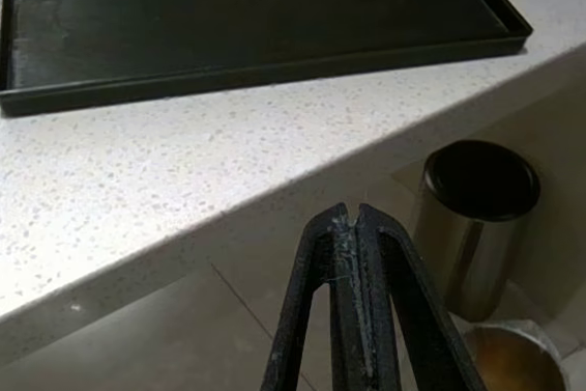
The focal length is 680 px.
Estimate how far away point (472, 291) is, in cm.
129.2
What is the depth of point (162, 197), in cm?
36.3
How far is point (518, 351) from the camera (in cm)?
100.2
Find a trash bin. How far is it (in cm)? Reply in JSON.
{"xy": [475, 203], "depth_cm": 119.5}
